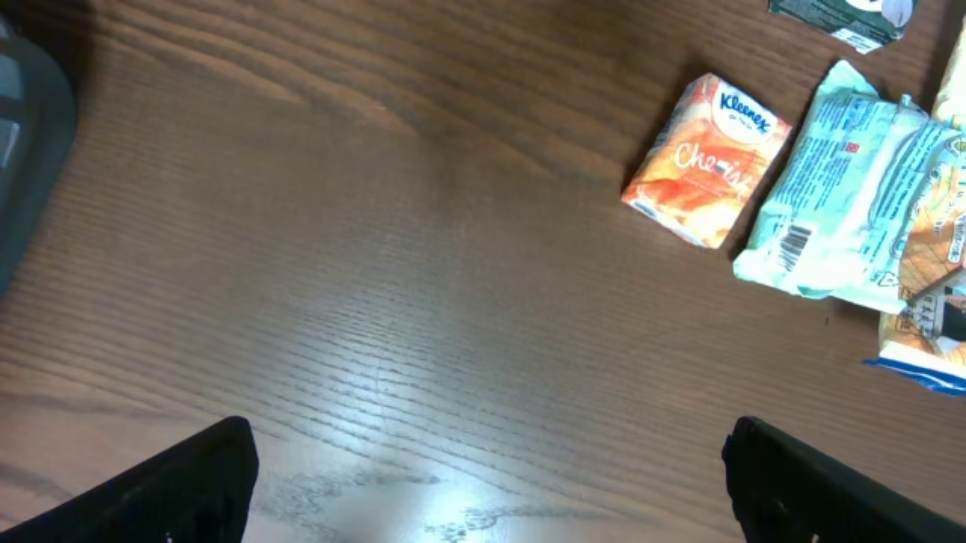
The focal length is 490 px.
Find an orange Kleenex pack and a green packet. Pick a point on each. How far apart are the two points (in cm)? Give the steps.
Orange Kleenex pack: pixel (722, 136), depth: about 23.9 cm
Green packet: pixel (839, 210), depth: about 23.9 cm
Offset across the image: about 6.9 cm
Depth offset = 23.9 - 23.9 = 0.0 cm
Distance = sqrt(offset across the image^2 + depth offset^2) = sqrt(6.9^2 + 0.0^2) = 6.9 cm
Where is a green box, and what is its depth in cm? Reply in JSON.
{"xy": [867, 23], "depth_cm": 24.9}
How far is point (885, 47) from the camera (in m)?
0.27
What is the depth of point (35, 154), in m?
0.23
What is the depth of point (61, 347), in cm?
26.2
